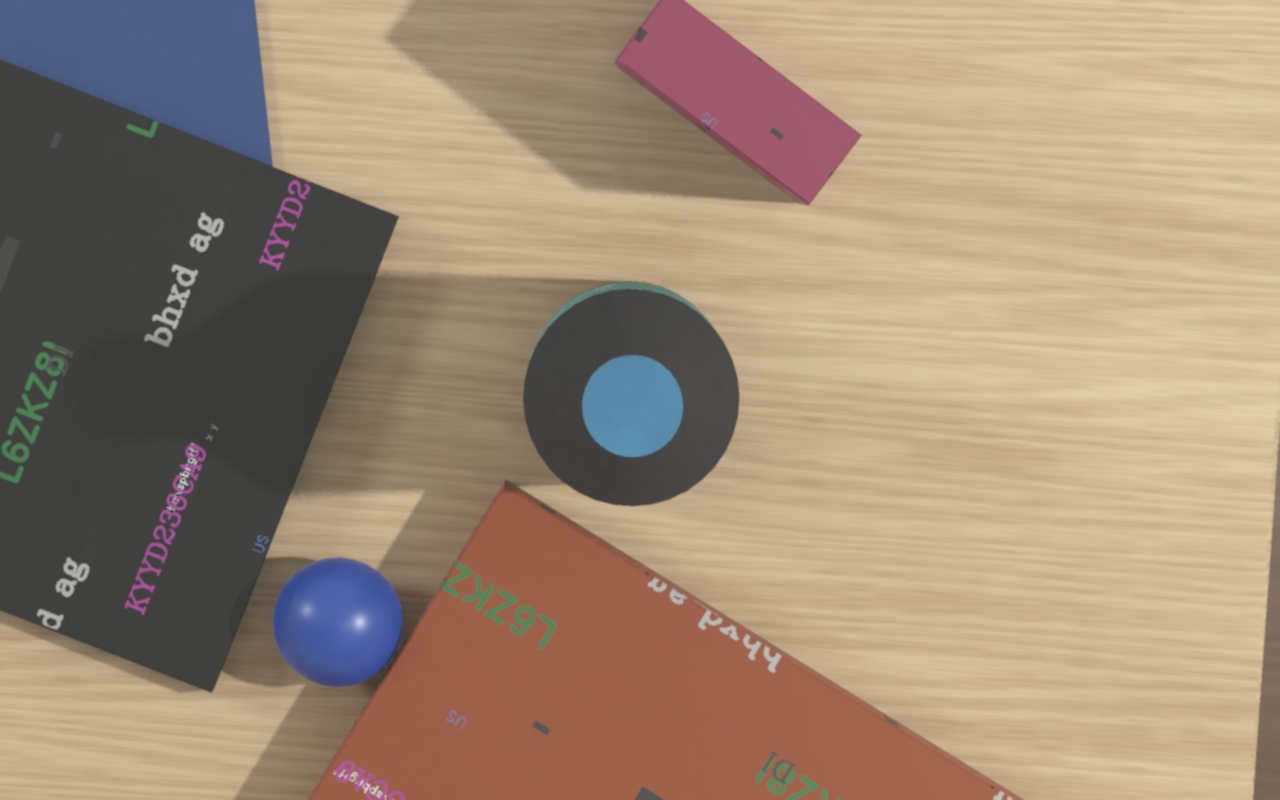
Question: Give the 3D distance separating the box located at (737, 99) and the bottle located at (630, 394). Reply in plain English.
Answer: It's about 0.4 ft.

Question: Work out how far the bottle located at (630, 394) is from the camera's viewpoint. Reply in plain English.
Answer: It's roughly 5.2 ft from the lens.

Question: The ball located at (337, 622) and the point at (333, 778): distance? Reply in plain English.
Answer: Approximately 0.2 ft.

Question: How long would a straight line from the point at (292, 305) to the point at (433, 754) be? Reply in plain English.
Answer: The distance is about 0.5 ft.

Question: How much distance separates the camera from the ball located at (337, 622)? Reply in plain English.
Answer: It's 5.6 ft away.

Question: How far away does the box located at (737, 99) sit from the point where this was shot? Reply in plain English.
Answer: About 5.5 ft from the camera.

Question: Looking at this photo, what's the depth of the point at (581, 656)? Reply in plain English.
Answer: Around 5.7 ft.

